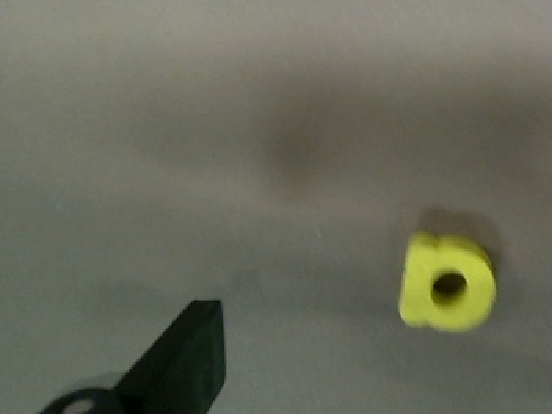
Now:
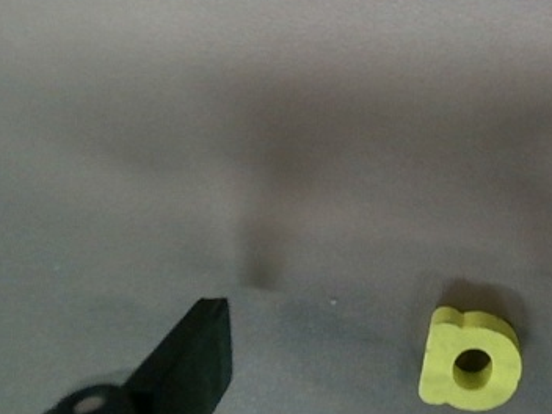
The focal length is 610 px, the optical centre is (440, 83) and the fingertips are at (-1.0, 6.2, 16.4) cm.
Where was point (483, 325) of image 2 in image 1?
[458, 248]
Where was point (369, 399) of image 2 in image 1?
[354, 322]
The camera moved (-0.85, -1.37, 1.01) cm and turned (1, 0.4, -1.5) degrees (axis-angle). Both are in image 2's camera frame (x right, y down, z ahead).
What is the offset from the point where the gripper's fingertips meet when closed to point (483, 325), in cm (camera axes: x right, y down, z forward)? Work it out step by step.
In image 1: (458, 248)
Lens distortion: small
With the camera's turn undone = (458, 248) rotated by (-1, -0.4, 1.5) degrees = (449, 260)
Disparity in y = 260 − 325 = -65 px
Pixels from centre = 260 − 83 = 177 px
Depth = (focal length × move down − pixels from centre × move ahead) / disparity = (610 × (-1.37) − 177 × 1.01) / (-65) = (-835.7 − 178.77) / (-65) = -1014.47 / (-65) = 15.6 cm
Right of the camera = (x − centre x) × depth / focal length = (483 − 440) × 15.6 / 610 = 1.1 cm
Down from the camera = (y − centre y) × depth / focal length = (325 − 83) × 15.6 / 610 = 6.2 cm
Offset = (right, down, depth) − fingertips = (1.1, 6.2, 15.6) − (-1.0, 6.2, 16.4) = (2.1, 0.0, -0.8) cm
If I closed now, would that point be between the fingertips? maybe
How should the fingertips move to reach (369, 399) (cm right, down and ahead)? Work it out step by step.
In image 1: (354, 322)
Lens distortion: small
With the camera's turn undone = (354, 322) rotated by (-1, -0.4, 1.5) degrees = (343, 332)
Disparity in y = 332 − 399 = -67 px
Pixels from centre = 332 − 83 = 249 px
Depth = (focal length × move down − pixels from centre × move ahead) / disparity = (610 × (-1.37) − 249 × 1.01) / (-67) = (-835.7 − 251.49) / (-67) = -1087.19 / (-67) = 16.2 cm
Right of the camera = (x − centre x) × depth / focal length = (369 − 440) × 16.2 / 610 = -1.9 cm
Down from the camera = (y − centre y) × depth / focal length = (399 − 83) × 16.2 / 610 = 8.4 cm
Offset = (right, down, depth) − fingertips = (-1.9, 8.4, 16.2) − (-1.0, 6.2, 16.4) = (-0.9, 2.2, -0.2) cm
If I closed now, would that point be between the fingertips? no
